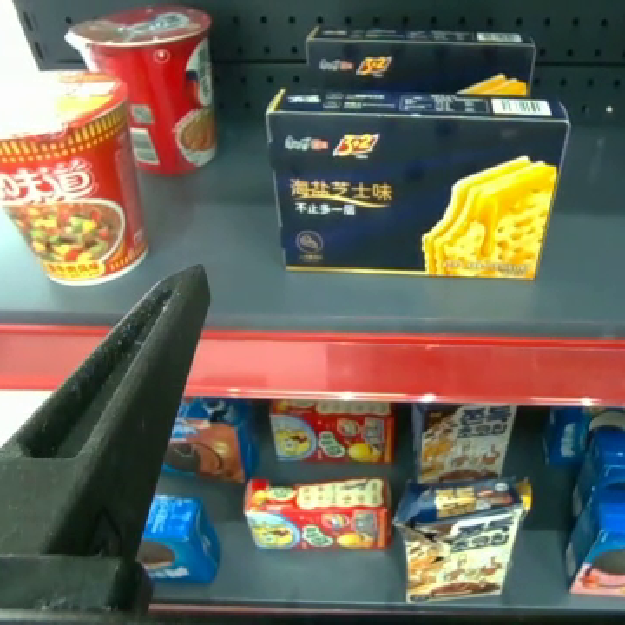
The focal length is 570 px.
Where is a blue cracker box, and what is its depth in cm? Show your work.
Position in the image: (181, 547)
Opposite edges: (177, 580), (182, 497)
Apparent size = sqrt((182 - 177)**2 + (580 - 497)**2) = 83 px
Actual size ~ 8.9 cm
Depth = focal length * actual size / apparent size = 570 * 8.9 / 83 = 61.1 cm
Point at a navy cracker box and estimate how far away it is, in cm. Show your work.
Position in the image: (415, 176)
Opposite edges: (274, 179), (555, 189)
Apparent size = sqrt((555 - 274)**2 + (189 - 179)**2) = 281 px
Actual size ~ 15.2 cm
Depth = focal length * actual size / apparent size = 570 * 15.2 / 281 = 30.8 cm
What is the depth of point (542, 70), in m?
0.502
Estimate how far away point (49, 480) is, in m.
0.073
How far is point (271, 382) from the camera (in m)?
0.320
